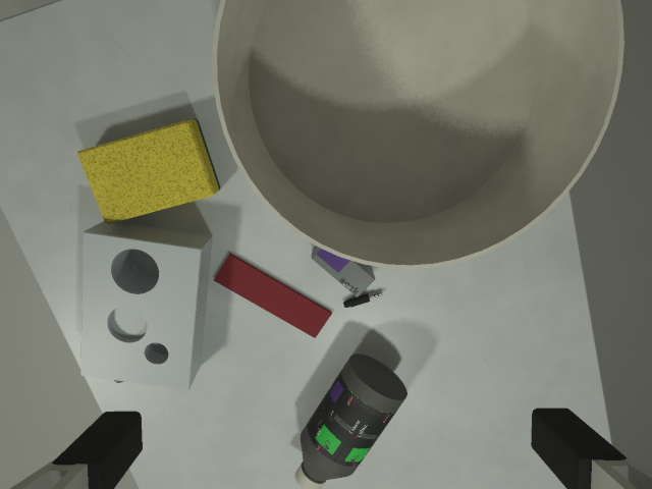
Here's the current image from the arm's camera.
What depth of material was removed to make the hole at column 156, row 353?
approximately 1.9 centimetres

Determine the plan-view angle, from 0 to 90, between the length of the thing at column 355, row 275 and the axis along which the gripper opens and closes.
approximately 42 degrees

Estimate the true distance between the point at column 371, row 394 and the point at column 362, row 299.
approximately 8.8 centimetres

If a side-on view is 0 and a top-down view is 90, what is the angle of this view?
approximately 74 degrees

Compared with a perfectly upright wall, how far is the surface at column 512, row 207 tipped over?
approximately 0 degrees

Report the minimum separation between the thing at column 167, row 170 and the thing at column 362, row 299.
approximately 15.8 centimetres

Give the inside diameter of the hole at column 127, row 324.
approximately 3.6 centimetres

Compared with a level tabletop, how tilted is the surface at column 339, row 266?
approximately 0 degrees

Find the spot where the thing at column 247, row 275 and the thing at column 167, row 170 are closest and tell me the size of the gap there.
approximately 5.9 centimetres

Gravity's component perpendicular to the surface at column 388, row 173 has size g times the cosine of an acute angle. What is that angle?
approximately 0 degrees

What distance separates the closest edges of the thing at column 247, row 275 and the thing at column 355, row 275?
approximately 3.6 centimetres

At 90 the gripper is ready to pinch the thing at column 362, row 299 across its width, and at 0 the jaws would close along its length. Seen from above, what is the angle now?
approximately 18 degrees

